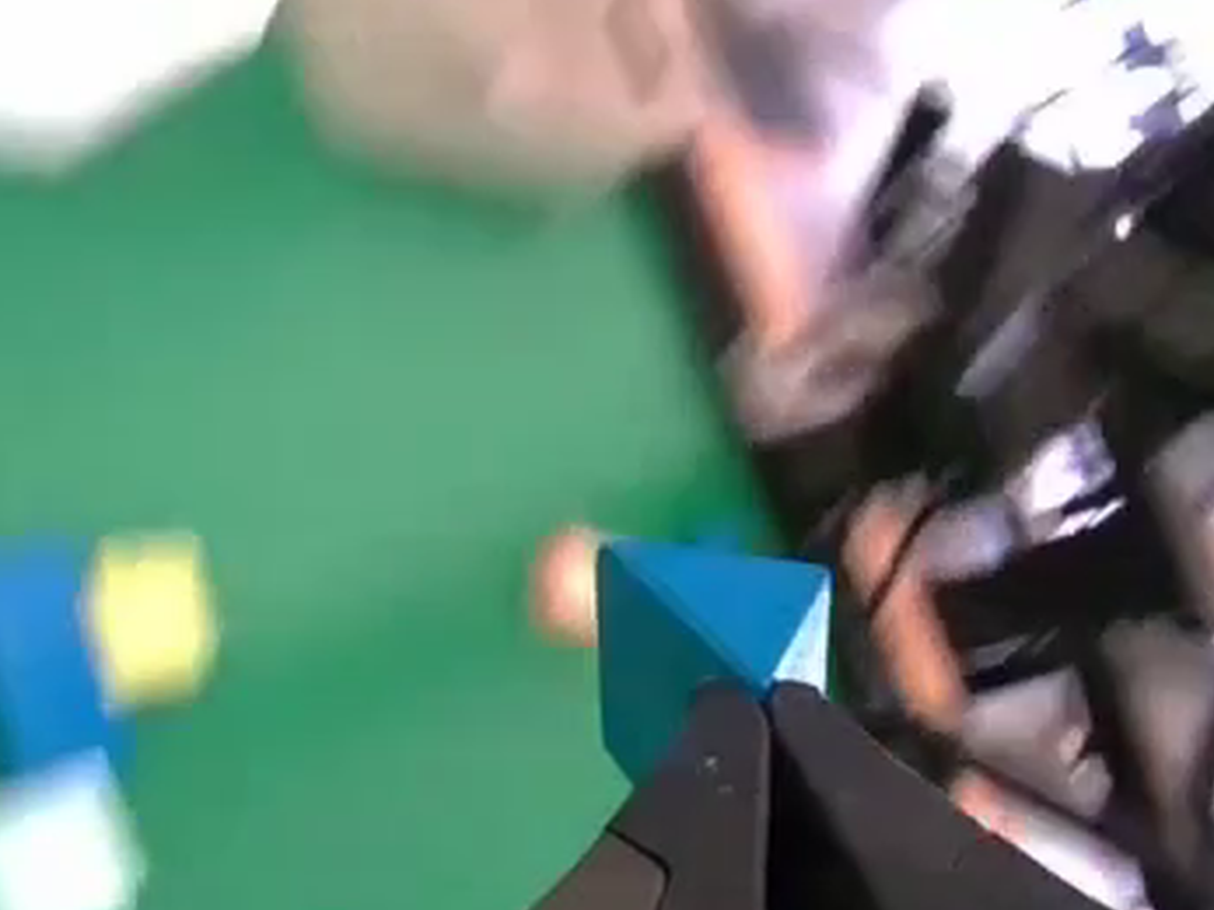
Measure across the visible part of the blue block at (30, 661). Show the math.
Actual size: about 5.5 cm
Edges: (7, 543), (51, 763)
Size in pixels = sqrt((51 - 7)^2 + (763 - 543)^2) = 224 px
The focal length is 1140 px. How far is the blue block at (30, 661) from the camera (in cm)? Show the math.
Distance = focal length * actual size / size in pixels = 1140 * 5.5 / 224 = 28.0 cm
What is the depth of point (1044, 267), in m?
0.29
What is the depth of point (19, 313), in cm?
31.3
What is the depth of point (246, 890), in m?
0.31
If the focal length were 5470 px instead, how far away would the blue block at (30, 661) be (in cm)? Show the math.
Distance = focal length * actual size / size in pixels = 5470 * 5.5 / 224 = 134.3 cm
